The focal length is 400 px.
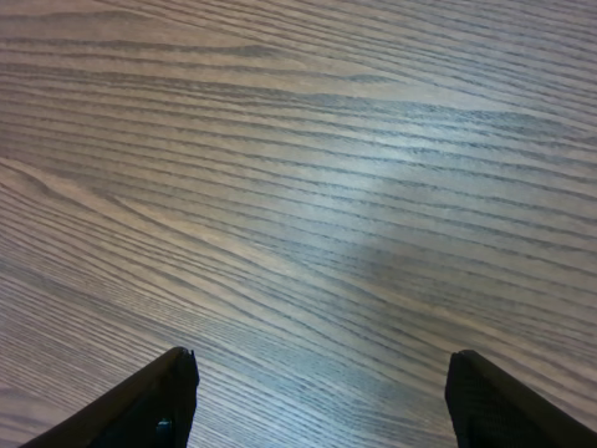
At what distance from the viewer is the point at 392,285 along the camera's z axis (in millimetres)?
240

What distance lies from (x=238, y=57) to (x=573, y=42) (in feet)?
0.630

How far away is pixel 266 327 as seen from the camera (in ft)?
0.857

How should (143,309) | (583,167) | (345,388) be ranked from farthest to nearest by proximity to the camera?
(143,309), (345,388), (583,167)

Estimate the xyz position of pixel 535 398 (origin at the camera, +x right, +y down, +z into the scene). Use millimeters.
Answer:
(40, 29, 65)

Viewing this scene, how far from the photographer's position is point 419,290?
0.236 meters

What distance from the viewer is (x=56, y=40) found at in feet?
0.931

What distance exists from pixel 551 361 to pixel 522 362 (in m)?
0.015

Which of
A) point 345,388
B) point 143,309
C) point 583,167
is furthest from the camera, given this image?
point 143,309

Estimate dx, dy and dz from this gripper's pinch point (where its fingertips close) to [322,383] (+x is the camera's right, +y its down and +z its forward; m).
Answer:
(0.010, 0.067, 0.160)

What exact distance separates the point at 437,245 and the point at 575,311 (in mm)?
84

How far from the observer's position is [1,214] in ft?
0.998

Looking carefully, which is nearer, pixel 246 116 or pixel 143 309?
pixel 246 116

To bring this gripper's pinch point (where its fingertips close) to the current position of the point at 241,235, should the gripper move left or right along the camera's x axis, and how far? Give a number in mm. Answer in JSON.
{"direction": "left", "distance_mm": 41}

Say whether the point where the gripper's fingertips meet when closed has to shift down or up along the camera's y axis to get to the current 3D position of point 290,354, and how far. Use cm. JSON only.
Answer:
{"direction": "down", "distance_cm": 4.9}

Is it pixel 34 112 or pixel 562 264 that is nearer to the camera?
pixel 562 264

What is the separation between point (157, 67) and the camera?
0.267 metres

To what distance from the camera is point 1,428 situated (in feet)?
1.044

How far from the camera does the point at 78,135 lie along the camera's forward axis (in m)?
0.284

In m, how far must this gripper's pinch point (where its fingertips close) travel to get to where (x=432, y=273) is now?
0.158

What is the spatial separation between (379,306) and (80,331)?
213 mm

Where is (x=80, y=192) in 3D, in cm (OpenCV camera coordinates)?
(-15.1, -2.2, 28.7)

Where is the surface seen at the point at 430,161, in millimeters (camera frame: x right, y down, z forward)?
(77, -36, 230)

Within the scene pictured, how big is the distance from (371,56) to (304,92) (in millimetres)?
45

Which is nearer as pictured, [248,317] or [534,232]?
[534,232]

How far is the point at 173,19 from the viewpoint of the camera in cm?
26.2

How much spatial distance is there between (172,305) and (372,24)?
21.8cm
